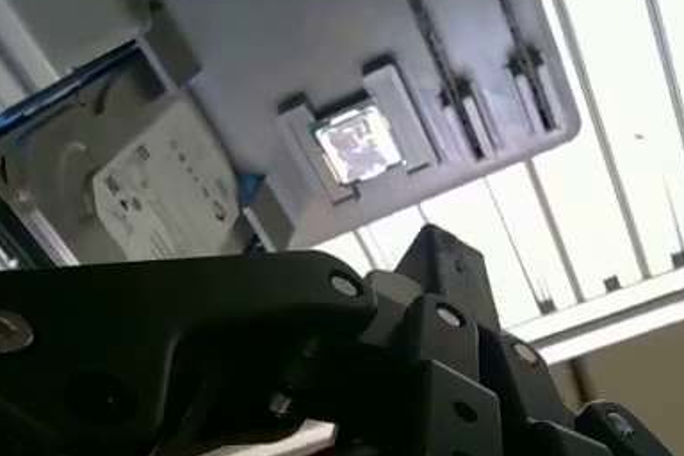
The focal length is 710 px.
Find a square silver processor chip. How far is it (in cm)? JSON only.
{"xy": [355, 138], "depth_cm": 34.5}
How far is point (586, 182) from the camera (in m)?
0.376
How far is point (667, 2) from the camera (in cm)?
32.8
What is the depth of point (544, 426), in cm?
9.9
